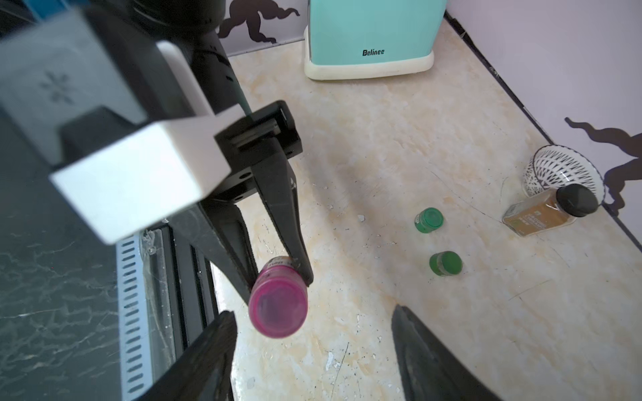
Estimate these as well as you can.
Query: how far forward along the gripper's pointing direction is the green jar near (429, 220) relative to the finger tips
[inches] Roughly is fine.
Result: 10 in
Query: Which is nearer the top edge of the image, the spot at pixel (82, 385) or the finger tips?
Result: The finger tips
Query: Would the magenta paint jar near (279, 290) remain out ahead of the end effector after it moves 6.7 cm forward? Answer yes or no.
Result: No
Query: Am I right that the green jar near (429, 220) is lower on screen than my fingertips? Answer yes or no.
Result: No
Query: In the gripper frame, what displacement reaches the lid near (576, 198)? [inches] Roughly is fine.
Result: Right by 14 in / down by 2 in / forward by 8 in
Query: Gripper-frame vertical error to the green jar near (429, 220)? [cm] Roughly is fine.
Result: Down by 11 cm
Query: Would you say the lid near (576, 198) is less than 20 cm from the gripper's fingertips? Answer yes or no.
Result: No
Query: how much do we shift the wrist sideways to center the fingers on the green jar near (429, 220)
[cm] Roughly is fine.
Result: Right by 18 cm
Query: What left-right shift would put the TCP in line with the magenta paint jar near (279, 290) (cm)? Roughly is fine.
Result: Left by 2 cm
